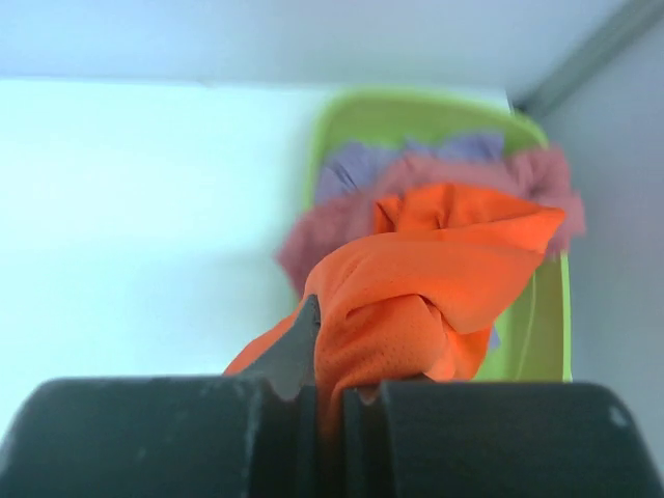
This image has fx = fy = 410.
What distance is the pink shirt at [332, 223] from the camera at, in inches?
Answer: Estimated at 16.3 inches.
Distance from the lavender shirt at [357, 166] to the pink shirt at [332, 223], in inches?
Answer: 4.0 inches or so.
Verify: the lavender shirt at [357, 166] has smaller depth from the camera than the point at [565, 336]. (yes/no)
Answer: no
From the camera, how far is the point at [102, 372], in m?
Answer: 0.407 metres from the camera.
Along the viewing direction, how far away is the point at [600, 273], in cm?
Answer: Somewhere near 47.6 centimetres.
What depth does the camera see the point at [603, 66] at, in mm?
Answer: Its depth is about 466 millimetres.
